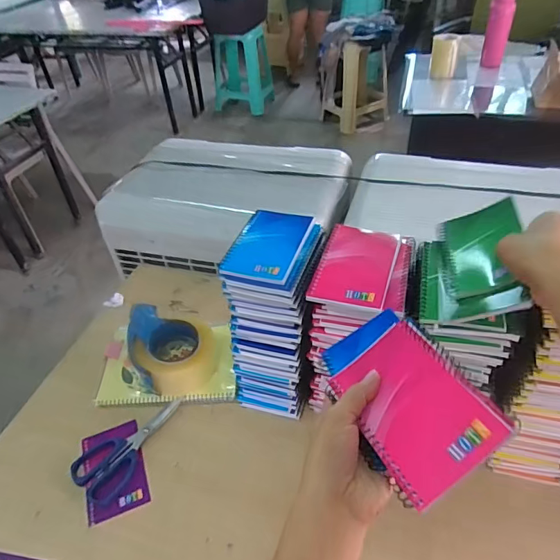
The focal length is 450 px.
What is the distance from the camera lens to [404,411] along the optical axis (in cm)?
34.1

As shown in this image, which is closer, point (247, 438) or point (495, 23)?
point (247, 438)

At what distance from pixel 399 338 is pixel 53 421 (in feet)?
1.84

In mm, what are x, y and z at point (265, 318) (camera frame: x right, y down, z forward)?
(-18, 48, 560)

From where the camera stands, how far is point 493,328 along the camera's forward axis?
17.48 inches

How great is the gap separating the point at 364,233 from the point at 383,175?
0.46 m

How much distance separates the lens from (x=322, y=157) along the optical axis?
1.03 metres

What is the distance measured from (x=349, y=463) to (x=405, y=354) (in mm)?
101

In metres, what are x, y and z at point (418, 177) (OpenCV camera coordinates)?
(0.297, -0.220, 0.967)

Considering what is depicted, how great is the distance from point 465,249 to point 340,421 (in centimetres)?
25.6

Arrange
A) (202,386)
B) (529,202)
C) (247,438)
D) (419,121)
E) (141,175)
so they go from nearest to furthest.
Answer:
(247,438), (202,386), (529,202), (141,175), (419,121)

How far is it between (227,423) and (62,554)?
10.03 inches

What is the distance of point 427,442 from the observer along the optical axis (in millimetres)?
315

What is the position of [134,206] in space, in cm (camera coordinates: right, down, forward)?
(-30.7, -15.6, 95.9)

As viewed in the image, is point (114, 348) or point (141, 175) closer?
point (114, 348)

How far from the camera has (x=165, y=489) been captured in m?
0.62

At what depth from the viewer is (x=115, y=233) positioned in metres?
0.96

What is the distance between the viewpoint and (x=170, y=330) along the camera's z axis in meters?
0.75

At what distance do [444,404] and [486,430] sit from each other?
33mm

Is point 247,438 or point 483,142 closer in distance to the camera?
point 247,438

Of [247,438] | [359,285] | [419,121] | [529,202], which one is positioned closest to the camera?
[359,285]

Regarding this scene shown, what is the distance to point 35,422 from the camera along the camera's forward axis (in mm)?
683

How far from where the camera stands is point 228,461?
63.6cm
